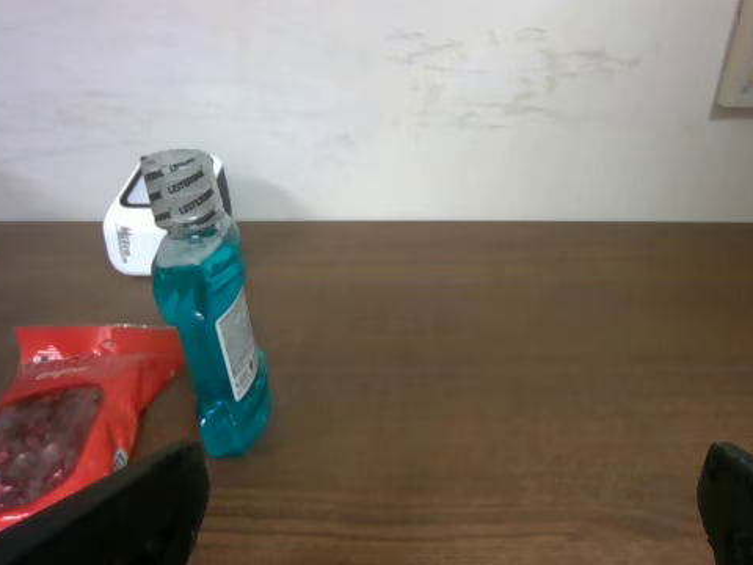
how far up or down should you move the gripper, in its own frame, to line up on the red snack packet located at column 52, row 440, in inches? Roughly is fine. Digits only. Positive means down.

5

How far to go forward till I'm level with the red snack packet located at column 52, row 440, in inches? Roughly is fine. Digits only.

6

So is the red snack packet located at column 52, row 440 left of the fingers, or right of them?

left

